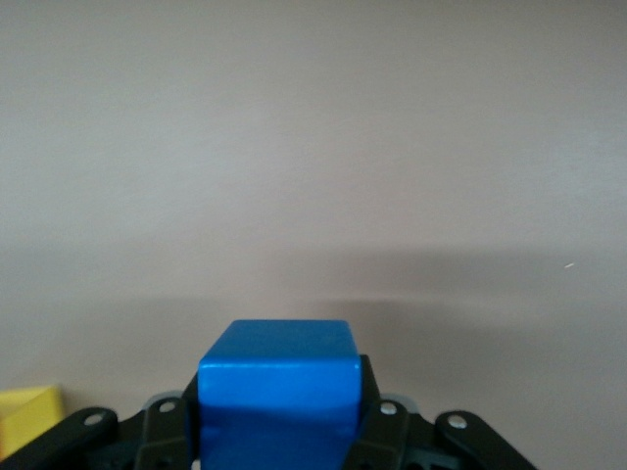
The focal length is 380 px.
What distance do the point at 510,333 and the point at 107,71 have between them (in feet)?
1.158

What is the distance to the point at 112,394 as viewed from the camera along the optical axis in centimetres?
29.3

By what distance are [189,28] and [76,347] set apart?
25.4 centimetres

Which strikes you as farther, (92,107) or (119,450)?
(92,107)

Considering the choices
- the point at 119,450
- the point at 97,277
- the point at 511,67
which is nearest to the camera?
the point at 119,450

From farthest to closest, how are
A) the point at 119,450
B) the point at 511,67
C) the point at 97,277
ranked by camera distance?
the point at 97,277 > the point at 511,67 > the point at 119,450

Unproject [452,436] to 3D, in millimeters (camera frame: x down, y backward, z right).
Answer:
(53, -101, 36)

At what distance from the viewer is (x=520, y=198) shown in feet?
0.885

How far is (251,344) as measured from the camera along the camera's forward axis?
13.2 centimetres

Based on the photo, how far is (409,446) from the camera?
0.105 meters

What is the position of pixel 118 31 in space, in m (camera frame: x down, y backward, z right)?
(-0.149, -0.272, -0.144)

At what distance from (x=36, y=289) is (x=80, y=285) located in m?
0.035

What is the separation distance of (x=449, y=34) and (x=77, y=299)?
336mm

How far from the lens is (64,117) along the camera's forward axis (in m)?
0.279

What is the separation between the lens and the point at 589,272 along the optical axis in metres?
0.272

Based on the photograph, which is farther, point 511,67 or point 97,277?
point 97,277

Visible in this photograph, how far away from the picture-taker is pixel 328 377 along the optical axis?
0.381 ft

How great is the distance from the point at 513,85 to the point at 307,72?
14.6cm

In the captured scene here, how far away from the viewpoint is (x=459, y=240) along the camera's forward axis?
0.273m

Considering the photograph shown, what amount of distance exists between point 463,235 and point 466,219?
1.1 cm

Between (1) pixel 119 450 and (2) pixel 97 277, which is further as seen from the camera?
(2) pixel 97 277

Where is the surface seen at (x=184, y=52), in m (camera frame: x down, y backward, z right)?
(-0.133, -0.272, -0.095)

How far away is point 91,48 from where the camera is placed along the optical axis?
0.274m
